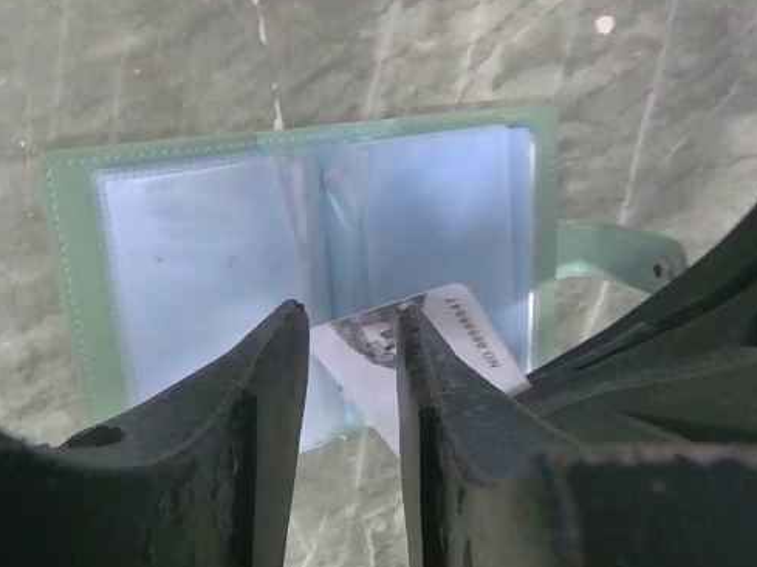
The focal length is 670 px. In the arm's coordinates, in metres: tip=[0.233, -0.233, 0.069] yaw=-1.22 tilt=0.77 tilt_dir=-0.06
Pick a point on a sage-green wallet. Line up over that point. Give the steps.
Sage-green wallet: at (338, 216)
Where the gripper would land: (288, 254)
Error right in the image ≈ 0.016 m
Error up in the image ≈ 0.011 m
Image right, in the arm's axes = (cos(yaw), sin(yaw)) = (cos(-1.22), sin(-1.22)) = (0.344, -0.939)
Image up, in the arm's axes = (-sin(yaw), cos(yaw)) = (0.939, 0.344)
Move = error right × image right + error up × image up = 0.016 × (0.344, -0.939) + 0.011 × (0.939, 0.344) = (0.016, -0.011) m
New position = tip + move = (0.233, -0.233) + (0.016, -0.011) = (0.249, -0.244) m
Length of the move = √(0.016² + (-0.011)²) = 0.019 m
Already lined up (within 0.02 m)? 0.019 < 0.02, so yes
